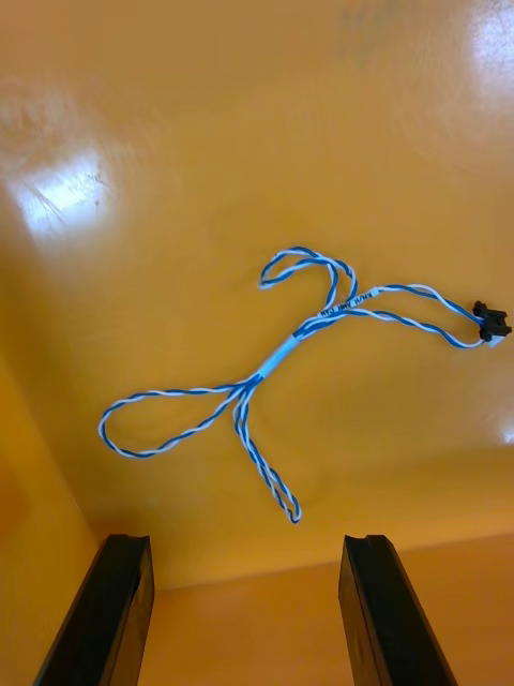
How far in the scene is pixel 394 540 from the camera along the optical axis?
0.617 ft

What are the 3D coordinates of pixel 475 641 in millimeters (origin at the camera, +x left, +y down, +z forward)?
(-83, 109, 153)

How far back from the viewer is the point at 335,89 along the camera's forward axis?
0.425 ft

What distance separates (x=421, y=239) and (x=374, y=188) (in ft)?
0.079

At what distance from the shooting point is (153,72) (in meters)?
0.131

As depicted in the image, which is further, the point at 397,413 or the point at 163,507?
the point at 163,507

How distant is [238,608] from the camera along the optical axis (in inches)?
7.49

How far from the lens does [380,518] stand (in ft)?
0.605

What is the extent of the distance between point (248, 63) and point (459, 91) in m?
0.065

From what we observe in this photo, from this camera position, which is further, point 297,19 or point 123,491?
point 123,491

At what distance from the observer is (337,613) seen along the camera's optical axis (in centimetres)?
17.6

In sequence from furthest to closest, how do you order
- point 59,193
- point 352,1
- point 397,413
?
point 397,413, point 59,193, point 352,1

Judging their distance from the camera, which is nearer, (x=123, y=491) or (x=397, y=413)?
(x=397, y=413)

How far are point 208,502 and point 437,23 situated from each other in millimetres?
191

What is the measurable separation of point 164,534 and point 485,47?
0.219m

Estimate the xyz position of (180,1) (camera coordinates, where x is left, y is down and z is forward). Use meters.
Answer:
(0.020, -0.102, 0.125)

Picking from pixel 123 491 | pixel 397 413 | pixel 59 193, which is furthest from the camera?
pixel 123 491

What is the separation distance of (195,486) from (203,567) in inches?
1.87

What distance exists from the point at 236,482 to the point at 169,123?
0.141 metres

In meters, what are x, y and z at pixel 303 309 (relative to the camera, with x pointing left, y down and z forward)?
(-0.020, -0.012, 0.154)

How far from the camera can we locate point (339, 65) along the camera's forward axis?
5.02 inches

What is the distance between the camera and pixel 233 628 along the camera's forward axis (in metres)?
0.183

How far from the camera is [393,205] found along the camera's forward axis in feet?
0.460
